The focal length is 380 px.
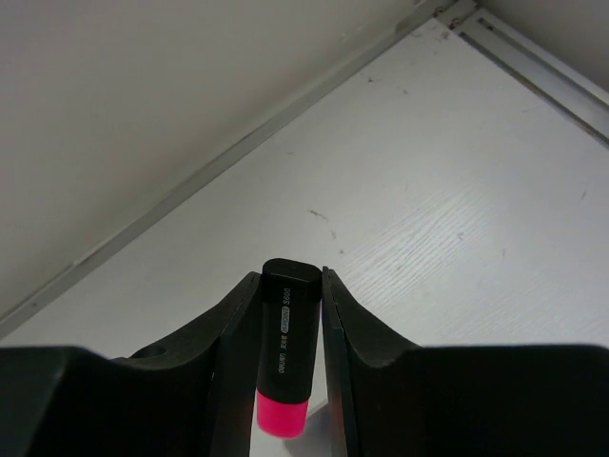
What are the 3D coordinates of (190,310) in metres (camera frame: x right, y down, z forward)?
(-0.125, 0.086, 0.407)

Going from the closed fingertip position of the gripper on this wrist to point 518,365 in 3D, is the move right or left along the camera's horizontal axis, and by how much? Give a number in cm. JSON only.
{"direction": "right", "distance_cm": 2.4}

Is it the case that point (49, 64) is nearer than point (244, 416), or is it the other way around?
point (244, 416)

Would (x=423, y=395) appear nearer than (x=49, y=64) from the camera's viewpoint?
Yes

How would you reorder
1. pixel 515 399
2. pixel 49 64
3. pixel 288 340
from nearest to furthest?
pixel 515 399
pixel 288 340
pixel 49 64

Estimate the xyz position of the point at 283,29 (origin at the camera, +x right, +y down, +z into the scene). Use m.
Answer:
(-0.024, -0.205, 0.382)

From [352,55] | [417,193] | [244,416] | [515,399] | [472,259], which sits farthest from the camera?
[352,55]

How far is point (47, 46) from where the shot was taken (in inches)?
10.72

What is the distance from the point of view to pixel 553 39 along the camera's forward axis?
40.3 cm

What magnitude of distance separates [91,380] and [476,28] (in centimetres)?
52.3

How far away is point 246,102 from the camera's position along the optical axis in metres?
0.432

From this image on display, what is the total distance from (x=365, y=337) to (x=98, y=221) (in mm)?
447

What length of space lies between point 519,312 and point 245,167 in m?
0.324

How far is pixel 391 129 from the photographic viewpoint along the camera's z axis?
0.418 meters

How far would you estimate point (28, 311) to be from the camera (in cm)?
46.3

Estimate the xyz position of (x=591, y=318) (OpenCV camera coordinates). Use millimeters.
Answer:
(242, 74, 315)

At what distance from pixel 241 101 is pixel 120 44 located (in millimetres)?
146

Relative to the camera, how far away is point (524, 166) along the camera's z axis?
36.9 centimetres

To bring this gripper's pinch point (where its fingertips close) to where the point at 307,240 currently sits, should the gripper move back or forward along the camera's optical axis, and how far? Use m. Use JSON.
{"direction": "forward", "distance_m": 0.251}

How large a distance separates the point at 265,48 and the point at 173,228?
22.7 cm

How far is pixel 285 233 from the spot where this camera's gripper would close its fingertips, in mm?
261

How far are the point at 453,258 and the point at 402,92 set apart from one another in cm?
20.0

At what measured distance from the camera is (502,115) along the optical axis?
391 millimetres

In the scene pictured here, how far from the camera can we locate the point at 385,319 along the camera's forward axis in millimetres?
357

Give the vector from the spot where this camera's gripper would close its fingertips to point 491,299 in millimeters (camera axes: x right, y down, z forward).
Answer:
(173, 43, 190)

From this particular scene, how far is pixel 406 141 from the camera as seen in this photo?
1.342 ft

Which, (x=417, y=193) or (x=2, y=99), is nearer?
(x=2, y=99)
